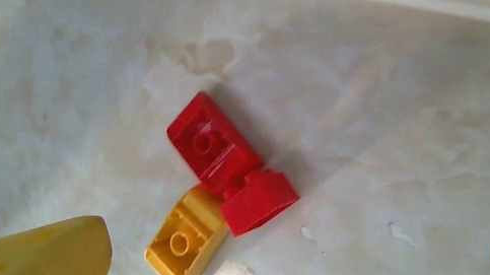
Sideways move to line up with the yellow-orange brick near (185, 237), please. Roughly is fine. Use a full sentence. In the left-right direction, the yellow-orange brick near (185, 237) is displaced from the claw by 0.07 meters to the left.
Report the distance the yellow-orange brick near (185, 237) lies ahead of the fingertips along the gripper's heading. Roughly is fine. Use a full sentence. The remaining forward travel before the fingers are even with the yellow-orange brick near (185, 237) is 0.10 meters.
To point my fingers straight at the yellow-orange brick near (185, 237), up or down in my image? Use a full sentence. Per the wrist feed, pointing the jaws at the yellow-orange brick near (185, 237) needs a move down.
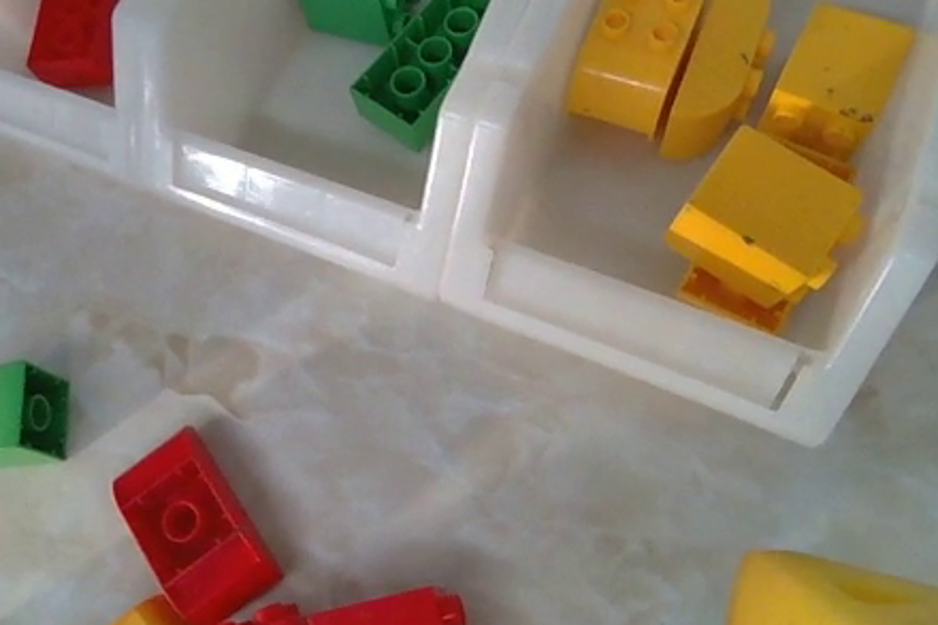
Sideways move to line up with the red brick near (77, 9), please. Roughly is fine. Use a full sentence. In the left-right direction, the red brick near (77, 9) is displaced from the claw by 0.12 meters to the left.
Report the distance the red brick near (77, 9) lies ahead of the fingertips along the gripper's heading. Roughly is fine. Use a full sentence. The remaining forward travel before the fingers are even with the red brick near (77, 9) is 0.31 meters.
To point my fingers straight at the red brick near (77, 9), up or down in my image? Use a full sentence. Per the wrist feed, pointing the jaws at the red brick near (77, 9) needs a move up.
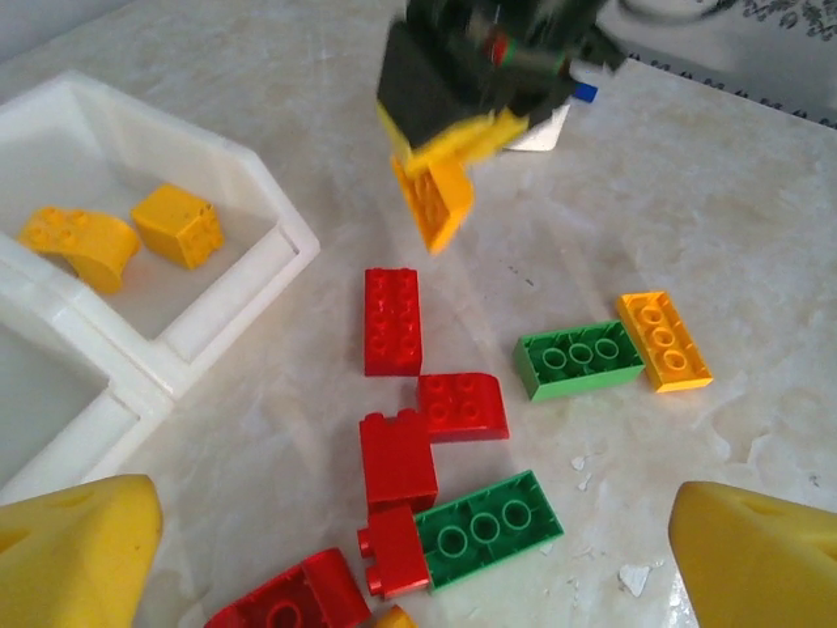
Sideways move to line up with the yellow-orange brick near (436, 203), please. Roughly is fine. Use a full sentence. In the left-right direction, the yellow-orange brick near (436, 203) is displaced from the claw by 0.01 meters to the right.
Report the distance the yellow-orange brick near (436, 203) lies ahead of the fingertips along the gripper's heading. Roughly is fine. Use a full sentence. The remaining forward travel before the fingers are even with the yellow-orange brick near (436, 203) is 0.18 meters.
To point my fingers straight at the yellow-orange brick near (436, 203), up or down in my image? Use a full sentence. Per the wrist feed, pointing the jaws at the yellow-orange brick near (436, 203) needs a move up.
